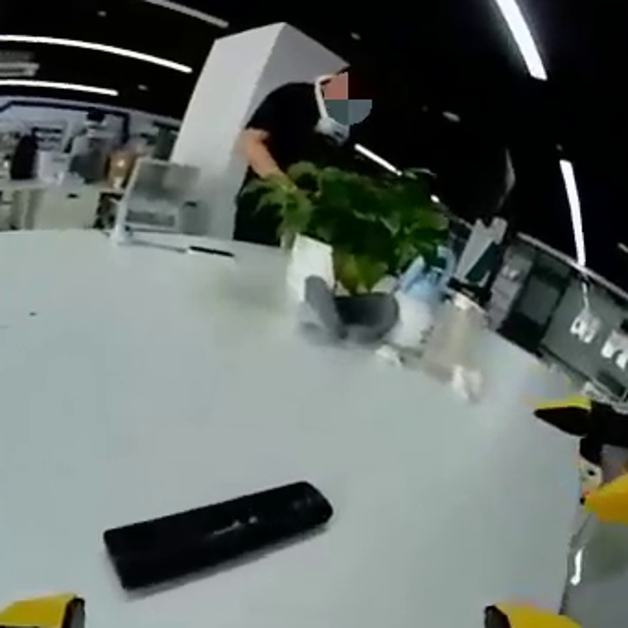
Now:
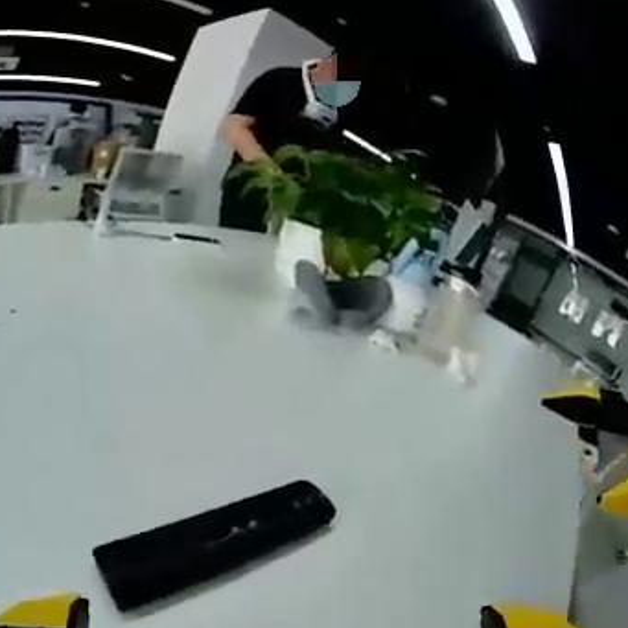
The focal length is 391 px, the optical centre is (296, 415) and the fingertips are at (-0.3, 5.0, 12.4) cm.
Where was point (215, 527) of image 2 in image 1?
[217, 519]
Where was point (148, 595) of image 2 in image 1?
[153, 577]
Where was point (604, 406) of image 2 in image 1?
[598, 418]
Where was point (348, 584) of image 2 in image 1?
[344, 580]
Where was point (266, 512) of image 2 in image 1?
[266, 510]
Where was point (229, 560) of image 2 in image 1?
[231, 550]
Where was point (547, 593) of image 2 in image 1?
[540, 599]
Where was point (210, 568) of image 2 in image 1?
[213, 556]
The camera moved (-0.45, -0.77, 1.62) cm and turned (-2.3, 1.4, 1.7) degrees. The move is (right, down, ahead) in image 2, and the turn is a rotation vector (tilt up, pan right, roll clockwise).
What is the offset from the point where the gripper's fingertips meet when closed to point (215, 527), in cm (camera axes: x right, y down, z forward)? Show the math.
In image 1: (217, 519)
Lens distortion: small
Corrected for the turn = (217, 519) rotated by (2.3, -1.4, -1.7) degrees = (211, 505)
Disparity in y = 505 − 527 = -22 px
Pixels from centre = 505 − 415 = 90 px
Depth = (focal length × move down − pixels from centre × move ahead) ÷ disparity = (391 × (-0.77) − 90 × 1.62) ÷ (-22) = (-301.07 − 145.8) ÷ (-22) = -446.87 ÷ (-22) = 20.3 cm
Right of the camera ≈ -4.4 cm
Down from the camera ≈ 6.1 cm
From the fingertips = (right, down, depth) − fingertips = (-4.4, 6.1, 20.3) − (-0.3, 5.0, 12.4) = (-4.1, 1.1, 7.9) cm
If I closed now, would that point be between the fingertips? no
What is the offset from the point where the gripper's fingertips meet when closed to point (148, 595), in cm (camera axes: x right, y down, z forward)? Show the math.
In image 1: (153, 577)
Lens distortion: too large to triangulate
Depth by eye ≈ 16.6 cm
Right of the camera ≈ -7.2 cm
Down from the camera ≈ 8.8 cm
From the fingertips = (right, down, depth) − fingertips = (-7.2, 8.8, 16.6) − (-0.3, 5.0, 12.4) = (-6.9, 3.8, 4.2) cm
If I closed now, would that point be between the fingertips? no
